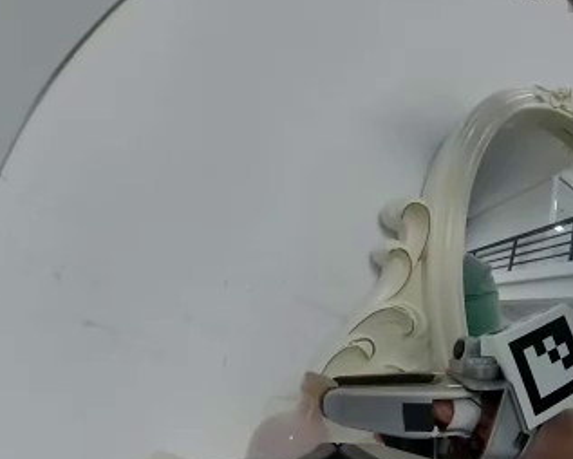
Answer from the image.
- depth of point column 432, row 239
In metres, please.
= 0.291
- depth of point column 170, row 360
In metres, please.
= 0.297
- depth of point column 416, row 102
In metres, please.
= 0.387
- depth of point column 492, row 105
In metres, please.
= 0.351
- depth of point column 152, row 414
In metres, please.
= 0.278
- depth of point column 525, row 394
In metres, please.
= 0.109
